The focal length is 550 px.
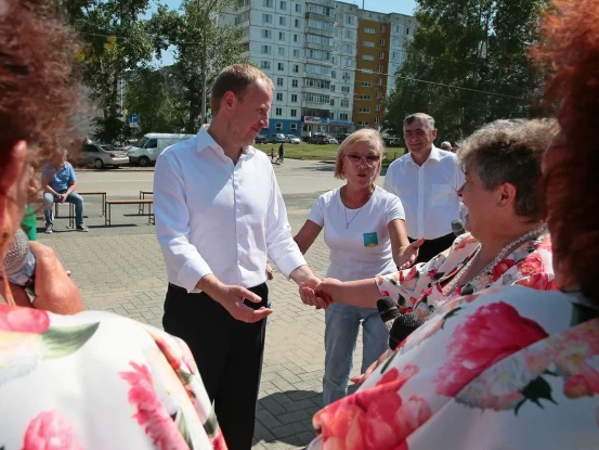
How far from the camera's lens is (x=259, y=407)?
13.9ft

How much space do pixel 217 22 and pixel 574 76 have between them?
141ft

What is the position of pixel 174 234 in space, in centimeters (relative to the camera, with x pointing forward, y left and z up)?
(285, 65, -5)

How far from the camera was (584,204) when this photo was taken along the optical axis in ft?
2.95

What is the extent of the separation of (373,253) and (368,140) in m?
0.82

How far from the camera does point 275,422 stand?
4.04m

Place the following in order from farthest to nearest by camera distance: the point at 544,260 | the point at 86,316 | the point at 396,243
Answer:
the point at 396,243, the point at 544,260, the point at 86,316

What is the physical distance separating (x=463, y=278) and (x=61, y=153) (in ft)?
5.23

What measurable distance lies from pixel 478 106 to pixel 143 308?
108 feet

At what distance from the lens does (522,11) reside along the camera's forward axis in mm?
35112

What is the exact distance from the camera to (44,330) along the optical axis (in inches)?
33.1

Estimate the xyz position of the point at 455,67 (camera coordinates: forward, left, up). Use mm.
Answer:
(36658, -10442, 10511)

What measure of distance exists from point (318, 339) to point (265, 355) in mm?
687

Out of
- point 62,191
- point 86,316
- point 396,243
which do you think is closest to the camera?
point 86,316

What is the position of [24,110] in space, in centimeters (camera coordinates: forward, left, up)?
(84, 42, 17)

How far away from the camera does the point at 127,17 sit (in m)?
36.0

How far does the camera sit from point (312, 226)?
4171 mm

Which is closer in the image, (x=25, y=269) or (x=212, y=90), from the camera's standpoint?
(x=25, y=269)

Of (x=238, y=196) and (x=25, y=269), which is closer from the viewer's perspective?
(x=25, y=269)

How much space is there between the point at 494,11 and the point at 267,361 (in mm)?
36901

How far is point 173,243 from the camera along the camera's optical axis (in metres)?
2.80

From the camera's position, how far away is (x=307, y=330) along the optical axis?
5944 mm
